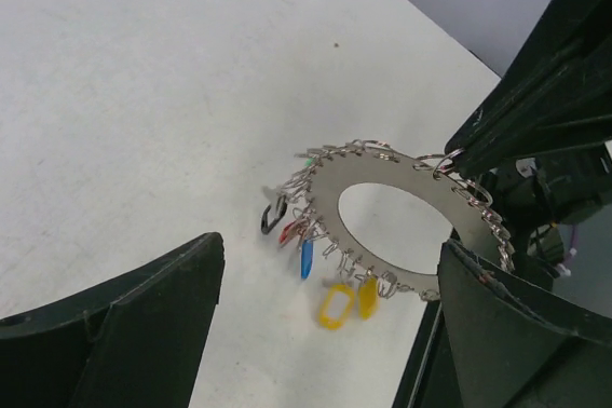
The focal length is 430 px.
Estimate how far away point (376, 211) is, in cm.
46.2
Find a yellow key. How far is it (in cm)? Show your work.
Pixel: (335, 311)
Endpoints: (326, 327), (347, 285)
Size in the image = sqrt((347 - 326)^2 + (327 - 285)^2) = 47 px
True size: about 4.4 cm
Depth = focal length * true size / size in the image = 430 * 4.4 / 47 = 40.3 cm
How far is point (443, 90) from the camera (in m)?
0.604
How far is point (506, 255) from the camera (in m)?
0.227
